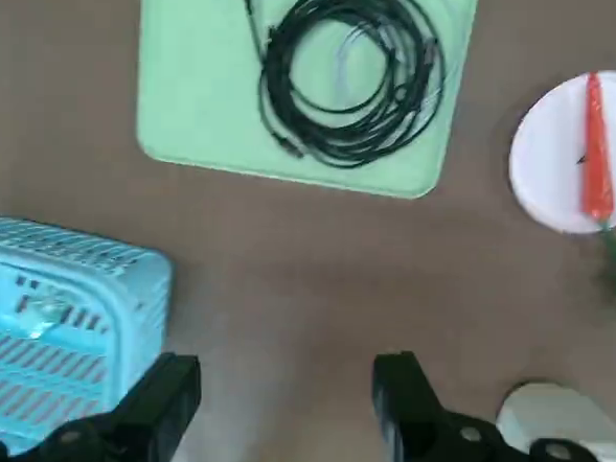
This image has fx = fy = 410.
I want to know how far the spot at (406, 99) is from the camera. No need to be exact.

46 centimetres

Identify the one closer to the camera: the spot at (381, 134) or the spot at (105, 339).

the spot at (381, 134)

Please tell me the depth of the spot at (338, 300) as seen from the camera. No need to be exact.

55 centimetres

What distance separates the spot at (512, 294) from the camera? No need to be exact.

53 centimetres

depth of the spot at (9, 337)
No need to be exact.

58 centimetres

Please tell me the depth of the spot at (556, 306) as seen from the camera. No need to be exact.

53 centimetres

